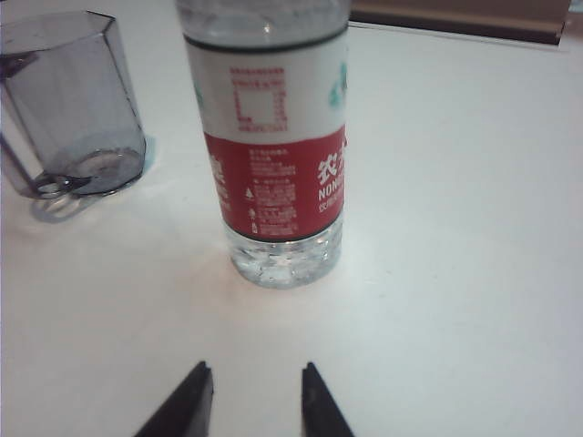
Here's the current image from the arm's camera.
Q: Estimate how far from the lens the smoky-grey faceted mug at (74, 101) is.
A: Roughly 24.4 cm.
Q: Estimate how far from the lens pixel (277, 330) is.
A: Roughly 19.7 cm.
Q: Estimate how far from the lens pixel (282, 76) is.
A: Roughly 14.4 cm.
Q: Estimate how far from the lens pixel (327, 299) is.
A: Roughly 21.0 cm.
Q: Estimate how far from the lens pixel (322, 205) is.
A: Roughly 18.5 cm.
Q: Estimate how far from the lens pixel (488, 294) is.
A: Roughly 20.8 cm.
